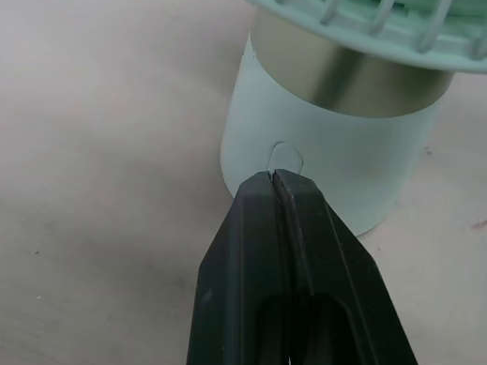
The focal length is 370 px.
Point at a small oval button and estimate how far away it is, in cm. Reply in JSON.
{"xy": [285, 157], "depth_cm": 11.6}
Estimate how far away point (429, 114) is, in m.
0.108
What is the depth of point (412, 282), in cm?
13.0
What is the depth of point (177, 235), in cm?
13.2
